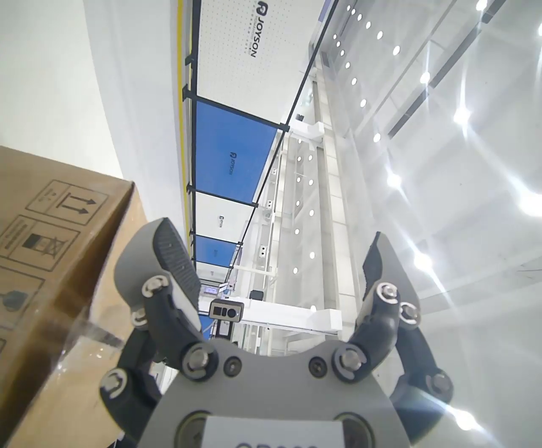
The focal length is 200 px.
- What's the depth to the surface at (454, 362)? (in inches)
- The depth is 110.0 inches.
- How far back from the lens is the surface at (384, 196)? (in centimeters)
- It's about 461.5 centimeters away.
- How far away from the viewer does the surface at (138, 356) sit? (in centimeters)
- The depth is 7.1 centimeters.
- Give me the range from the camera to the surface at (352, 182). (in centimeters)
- The surface at (352, 182) sits about 547.2 centimeters away.
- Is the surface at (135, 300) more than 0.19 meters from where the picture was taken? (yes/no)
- No
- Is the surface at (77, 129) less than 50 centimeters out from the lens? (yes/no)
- Yes
